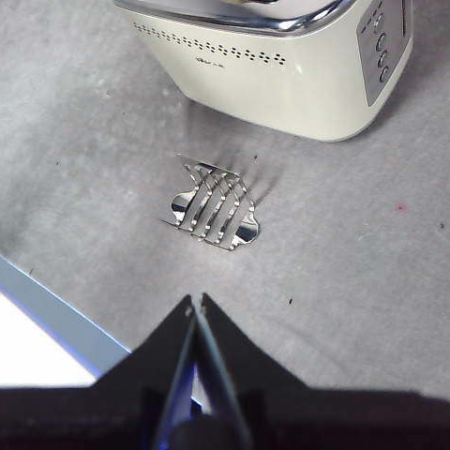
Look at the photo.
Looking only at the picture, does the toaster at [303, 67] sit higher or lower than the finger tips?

higher

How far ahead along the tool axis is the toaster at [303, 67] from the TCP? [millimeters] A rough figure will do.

about 238 mm

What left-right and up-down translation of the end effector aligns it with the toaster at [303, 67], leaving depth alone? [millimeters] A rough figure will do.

right 80 mm; up 66 mm

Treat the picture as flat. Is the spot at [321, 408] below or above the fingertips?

below

